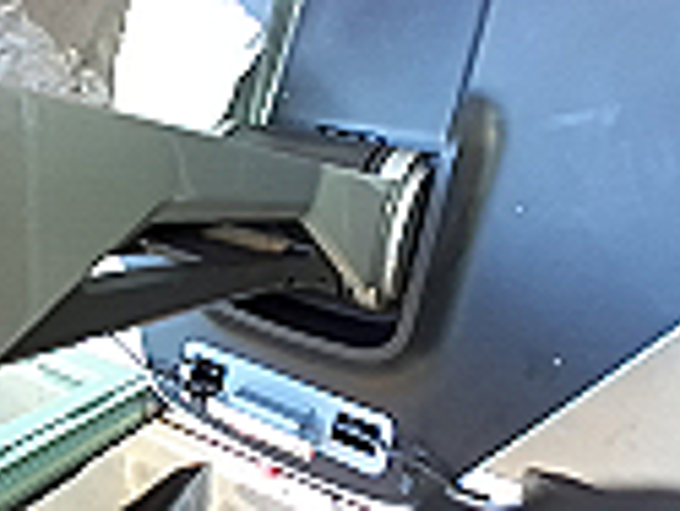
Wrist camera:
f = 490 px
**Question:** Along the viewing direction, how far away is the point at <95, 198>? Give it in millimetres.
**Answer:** 140 millimetres

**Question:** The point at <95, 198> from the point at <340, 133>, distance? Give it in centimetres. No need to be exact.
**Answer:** 35 centimetres

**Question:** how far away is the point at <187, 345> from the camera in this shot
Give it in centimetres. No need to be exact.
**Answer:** 52 centimetres

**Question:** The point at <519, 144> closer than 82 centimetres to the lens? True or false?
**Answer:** true

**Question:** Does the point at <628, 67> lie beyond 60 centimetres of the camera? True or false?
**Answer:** false

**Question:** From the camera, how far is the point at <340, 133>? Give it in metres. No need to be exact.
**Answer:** 0.47 metres

